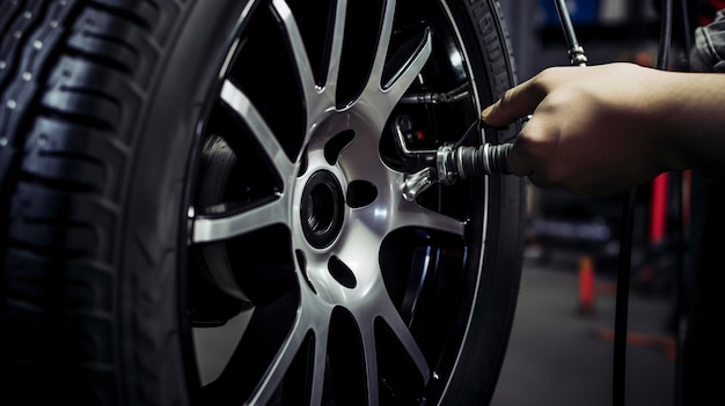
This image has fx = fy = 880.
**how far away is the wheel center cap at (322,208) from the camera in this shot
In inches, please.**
Close to 34.7 inches.

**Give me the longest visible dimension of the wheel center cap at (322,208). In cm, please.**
7.7 centimeters end to end.

